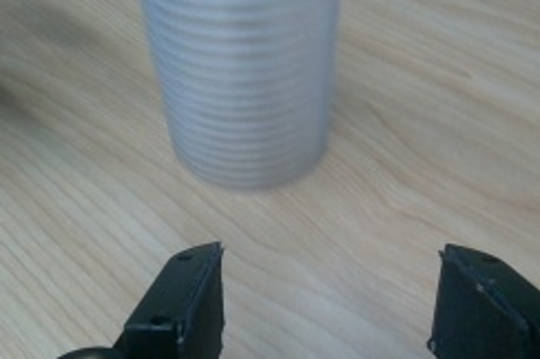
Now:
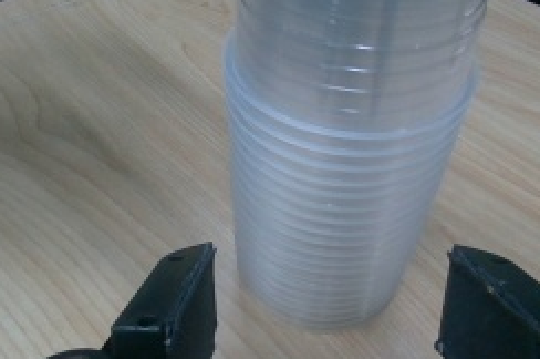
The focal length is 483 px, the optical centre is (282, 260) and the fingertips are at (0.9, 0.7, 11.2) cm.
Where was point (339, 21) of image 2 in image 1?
out of view
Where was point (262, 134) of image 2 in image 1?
out of view
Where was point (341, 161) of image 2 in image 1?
out of view
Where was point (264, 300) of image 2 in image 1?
[196, 173]
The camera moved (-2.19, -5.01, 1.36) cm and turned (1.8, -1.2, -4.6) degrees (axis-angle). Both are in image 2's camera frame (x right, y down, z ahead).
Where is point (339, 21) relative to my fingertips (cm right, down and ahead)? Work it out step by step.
Match in image 1: out of view, so can't triangulate
Estimated depth ≈ 9.9 cm
Right of the camera = (x - centre x) × depth / focal length = (339 - 282) × 9.9 / 483 = 1.2 cm
Down from the camera = (y - centre y) × depth / focal length = (21 - 260) × 9.9 / 483 = -4.9 cm
Offset = (right, down, depth) - fingertips = (1.2, -4.9, 9.9) - (0.9, 0.7, 11.2) = (0.3, -5.6, -1.3) cm
Between the fingers? no
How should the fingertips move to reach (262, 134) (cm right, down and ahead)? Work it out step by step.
Match in image 1: out of view, so can't triangulate
Estimated depth ≈ 12.5 cm
Right of the camera = (x - centre x) × depth / focal length = (262 - 282) × 12.5 / 483 = -0.5 cm
Down from the camera = (y - centre y) × depth / focal length = (134 - 260) × 12.5 / 483 = -3.3 cm
Offset = (right, down, depth) - fingertips = (-0.5, -3.3, 12.5) - (0.9, 0.7, 11.2) = (-1.4, -4.0, 1.3) cm
Between the fingers? no
